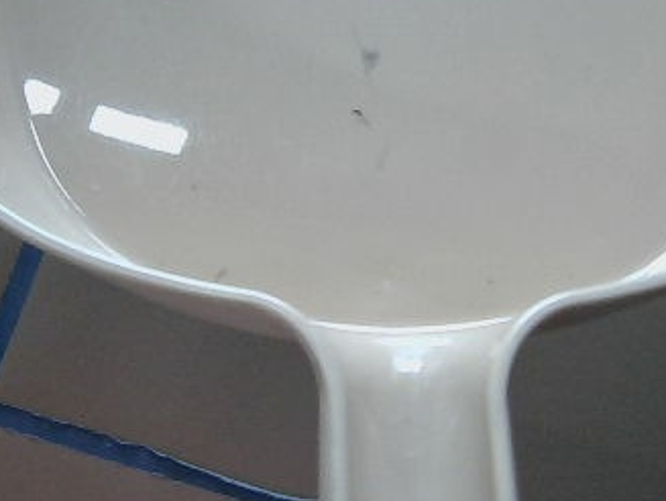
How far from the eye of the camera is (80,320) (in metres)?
0.405

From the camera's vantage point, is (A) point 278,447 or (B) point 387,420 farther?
(A) point 278,447

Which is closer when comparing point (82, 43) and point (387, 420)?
point (387, 420)

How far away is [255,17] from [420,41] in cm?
4.3

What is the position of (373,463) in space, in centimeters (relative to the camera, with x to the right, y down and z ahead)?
(0.6, 3.3, 14.9)

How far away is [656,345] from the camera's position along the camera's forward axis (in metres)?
0.430

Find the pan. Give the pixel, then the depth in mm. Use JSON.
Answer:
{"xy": [392, 84], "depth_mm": 238}

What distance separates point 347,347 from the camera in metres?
0.158

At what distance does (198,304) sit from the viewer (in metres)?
0.175

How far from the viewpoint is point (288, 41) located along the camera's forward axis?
24.1 centimetres

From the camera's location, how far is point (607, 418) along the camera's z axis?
0.422m

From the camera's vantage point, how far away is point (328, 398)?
150 millimetres

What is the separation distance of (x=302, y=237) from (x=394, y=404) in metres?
0.080

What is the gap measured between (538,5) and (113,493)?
264 millimetres

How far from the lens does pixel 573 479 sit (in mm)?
416

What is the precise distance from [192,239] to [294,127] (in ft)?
0.125

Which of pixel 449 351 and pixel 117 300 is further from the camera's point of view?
pixel 117 300

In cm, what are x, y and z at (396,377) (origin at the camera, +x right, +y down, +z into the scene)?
(1.0, 2.0, 15.5)
